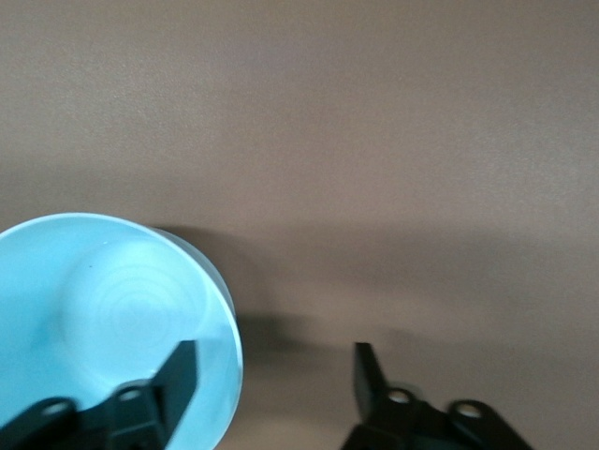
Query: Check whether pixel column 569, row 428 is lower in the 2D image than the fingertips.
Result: yes
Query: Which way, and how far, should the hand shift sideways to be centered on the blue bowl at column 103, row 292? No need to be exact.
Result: 9 centimetres left
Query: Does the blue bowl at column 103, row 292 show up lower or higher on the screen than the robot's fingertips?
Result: higher
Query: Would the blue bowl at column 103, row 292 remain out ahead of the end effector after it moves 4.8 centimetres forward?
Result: no
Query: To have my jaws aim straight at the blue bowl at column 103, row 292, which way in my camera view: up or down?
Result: up
